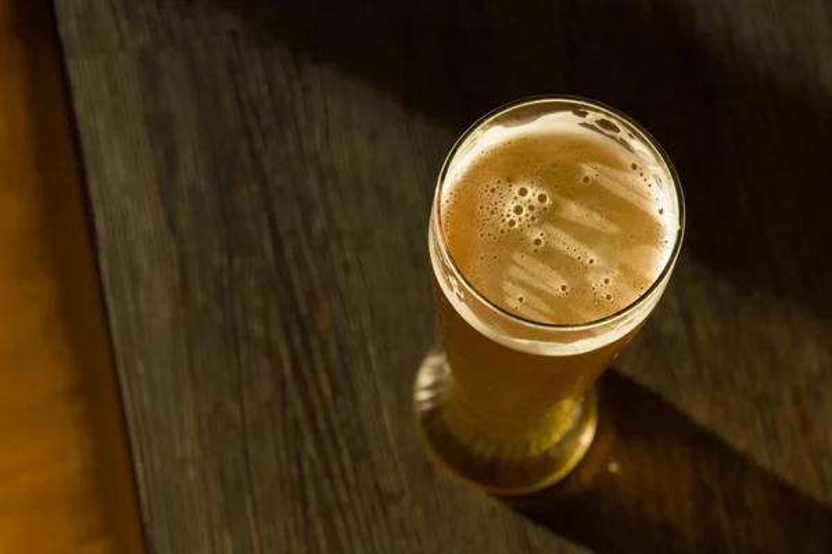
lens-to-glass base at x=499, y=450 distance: 573 millimetres
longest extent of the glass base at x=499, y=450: 66 millimetres
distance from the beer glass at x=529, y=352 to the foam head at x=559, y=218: 52 millimetres
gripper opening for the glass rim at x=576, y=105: 84 millimetres
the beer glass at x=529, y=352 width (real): 76 millimetres
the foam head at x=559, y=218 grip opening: 80 millimetres
